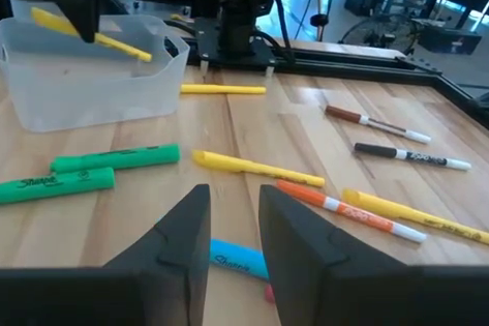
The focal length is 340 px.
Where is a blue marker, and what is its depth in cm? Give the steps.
Pixel: (234, 262)
Endpoints: (235, 271), (243, 246)
Span in pixels = sqrt((243 - 235)^2 + (271 - 246)^2) = 26 px
Real span ≈ 1.8 cm
Distance = focal length * real span / span in pixels = 340 * 1.8 / 26 = 23.5 cm
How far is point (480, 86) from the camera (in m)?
2.87
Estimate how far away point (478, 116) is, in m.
0.50
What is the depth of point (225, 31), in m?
0.53
